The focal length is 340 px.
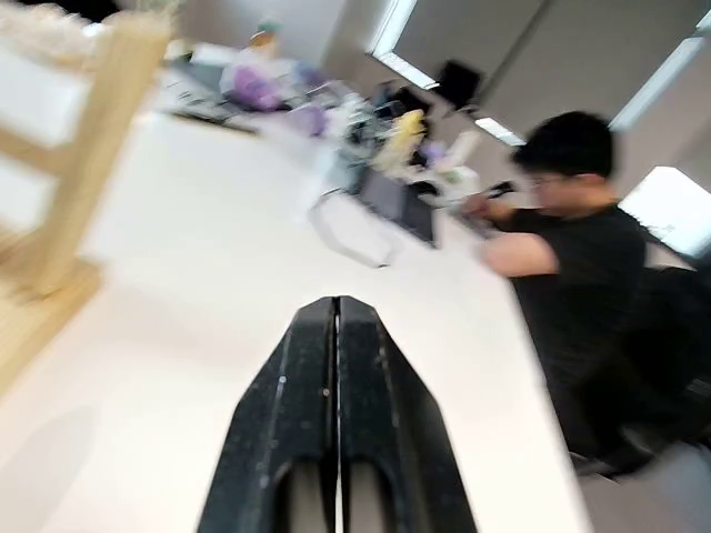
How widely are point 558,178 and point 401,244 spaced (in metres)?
0.492

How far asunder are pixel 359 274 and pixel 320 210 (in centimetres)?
14.9

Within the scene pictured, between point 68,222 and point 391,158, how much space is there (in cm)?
69.8

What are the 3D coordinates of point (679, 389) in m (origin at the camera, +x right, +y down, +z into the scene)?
(0.866, 0.270, 0.872)

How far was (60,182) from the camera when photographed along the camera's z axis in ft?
0.628

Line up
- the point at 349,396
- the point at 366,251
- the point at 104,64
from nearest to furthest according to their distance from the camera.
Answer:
the point at 349,396, the point at 104,64, the point at 366,251

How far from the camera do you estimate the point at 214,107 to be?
64.5 cm

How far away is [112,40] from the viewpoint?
15.5 cm

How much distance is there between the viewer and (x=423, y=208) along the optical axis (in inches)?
32.44

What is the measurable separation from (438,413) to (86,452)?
9.30 inches

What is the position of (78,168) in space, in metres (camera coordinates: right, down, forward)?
(-0.150, -0.066, 0.187)

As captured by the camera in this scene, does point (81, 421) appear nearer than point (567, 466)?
Yes

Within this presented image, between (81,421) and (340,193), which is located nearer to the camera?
(81,421)

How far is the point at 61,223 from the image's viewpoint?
204mm

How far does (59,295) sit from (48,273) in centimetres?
2.6

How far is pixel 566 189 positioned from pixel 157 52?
0.912 metres

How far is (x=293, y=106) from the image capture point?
2.905 feet

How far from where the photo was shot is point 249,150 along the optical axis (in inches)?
23.10

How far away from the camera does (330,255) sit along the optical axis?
48.5 cm

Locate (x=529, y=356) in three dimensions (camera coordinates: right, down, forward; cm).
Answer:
(30.2, 11.8, 56.3)

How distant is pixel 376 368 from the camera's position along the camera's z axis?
0.212ft

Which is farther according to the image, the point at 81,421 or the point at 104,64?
the point at 81,421

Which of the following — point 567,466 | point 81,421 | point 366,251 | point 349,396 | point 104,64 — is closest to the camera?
point 349,396
